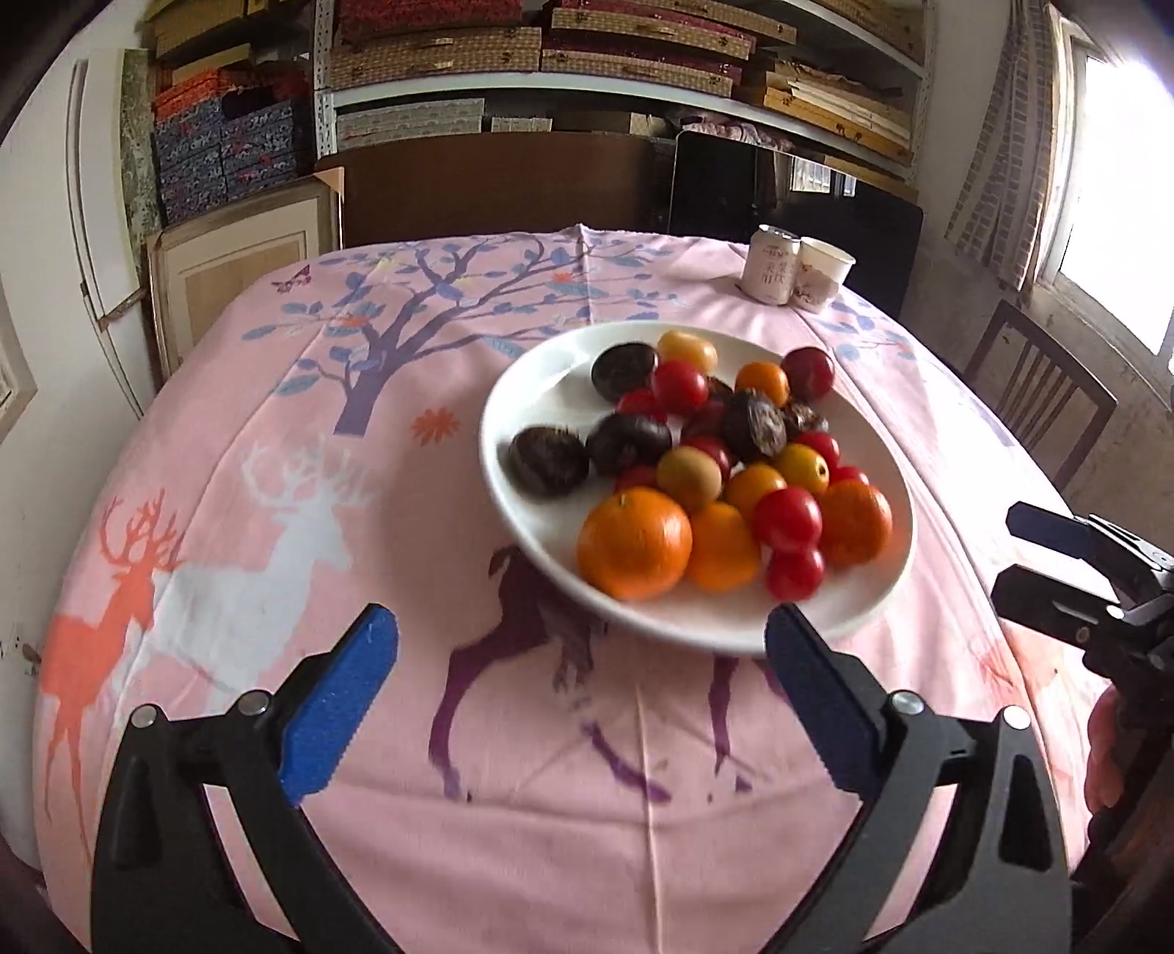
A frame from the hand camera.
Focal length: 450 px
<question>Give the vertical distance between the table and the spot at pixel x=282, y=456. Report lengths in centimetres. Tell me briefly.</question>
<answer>The spot at pixel x=282, y=456 is 0.0 cm above the table.</answer>
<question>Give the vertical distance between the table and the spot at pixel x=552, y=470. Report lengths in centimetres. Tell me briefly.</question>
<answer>The spot at pixel x=552, y=470 is 2.8 cm above the table.</answer>
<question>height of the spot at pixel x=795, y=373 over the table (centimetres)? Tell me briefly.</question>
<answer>Relative to the table, the height of the spot at pixel x=795, y=373 is 4.3 cm.</answer>
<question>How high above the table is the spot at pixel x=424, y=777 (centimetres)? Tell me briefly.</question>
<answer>Relative to the table, the height of the spot at pixel x=424, y=777 is 0.0 cm.</answer>
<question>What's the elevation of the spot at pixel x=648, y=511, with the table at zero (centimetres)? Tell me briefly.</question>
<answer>The spot at pixel x=648, y=511 is 5.2 cm above the table.</answer>
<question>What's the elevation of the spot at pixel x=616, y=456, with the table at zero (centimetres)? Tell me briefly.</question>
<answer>The spot at pixel x=616, y=456 is 4.3 cm above the table.</answer>
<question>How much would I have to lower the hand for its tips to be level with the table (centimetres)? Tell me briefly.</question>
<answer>To bring its tips level with the table, the hand must descend 6.4 cm.</answer>
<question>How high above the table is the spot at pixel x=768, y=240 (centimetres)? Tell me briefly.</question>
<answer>Measured up from the table, the spot at pixel x=768, y=240 is at 7.4 cm.</answer>
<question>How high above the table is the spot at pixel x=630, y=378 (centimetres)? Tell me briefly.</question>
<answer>Measured up from the table, the spot at pixel x=630, y=378 is at 3.0 cm.</answer>
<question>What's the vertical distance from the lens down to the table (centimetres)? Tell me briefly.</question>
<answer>The lens's height over the table is 18.2 cm.</answer>
